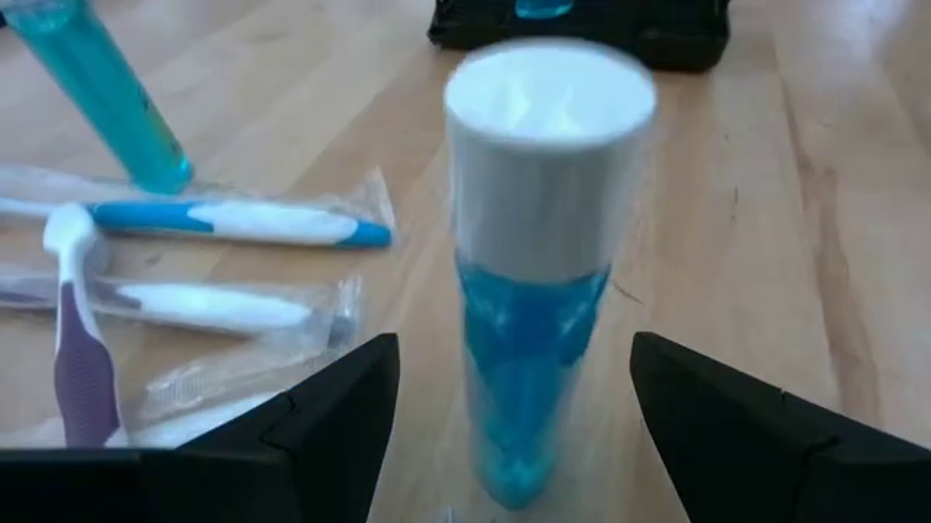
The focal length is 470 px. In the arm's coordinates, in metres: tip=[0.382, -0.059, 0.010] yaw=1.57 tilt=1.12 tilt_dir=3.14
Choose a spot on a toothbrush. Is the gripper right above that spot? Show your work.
Toothbrush: at (250, 220)
Going straight down, the gripper lands at: (507, 396)
Gap right in the image ≈ -0.085 m
Gap up in the image ≈ 0.061 m
Image right, in the arm's axes = (cos(yaw), sin(yaw)) = (cos(1.57), sin(1.57)) = (0.001, 1.000)
Image up, in the arm's axes = (-sin(yaw), cos(yaw)) = (-1.000, 0.001)
Move = gap right * image right + gap up * image up = -0.085 * (0.001, 1.000) + 0.061 * (-1.000, 0.001) = (-0.061, -0.085) m
Goal = tip + move = (0.382, -0.059) + (-0.061, -0.085) = (0.321, -0.144) m
Length of the move = sqrt((-0.061)^2 + (-0.085)^2) = 0.105 m
Lined up (within 0.02 m)? 0.105 >= 0.02, so no
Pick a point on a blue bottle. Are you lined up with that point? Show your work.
Blue bottle: at (60, 28)
Going straight down, the gripper lands at: (507, 396)
Gap right in the image ≈ -0.137 m
Gap up in the image ≈ 0.089 m
Image right, in the arm's axes = (cos(yaw), sin(yaw)) = (cos(1.57), sin(1.57)) = (0.001, 1.000)
Image up, in the arm's axes = (-sin(yaw), cos(yaw)) = (-1.000, 0.001)
Move = gap right * image right + gap up * image up = -0.137 * (0.001, 1.000) + 0.089 * (-1.000, 0.001) = (-0.089, -0.137) m
Goal = tip + move = (0.382, -0.059) + (-0.089, -0.137) = (0.293, -0.196) m
Length of the move = sqrt((-0.089)^2 + (-0.137)^2) = 0.163 m
Lined up (within 0.02 m)? 0.163 >= 0.02, so no
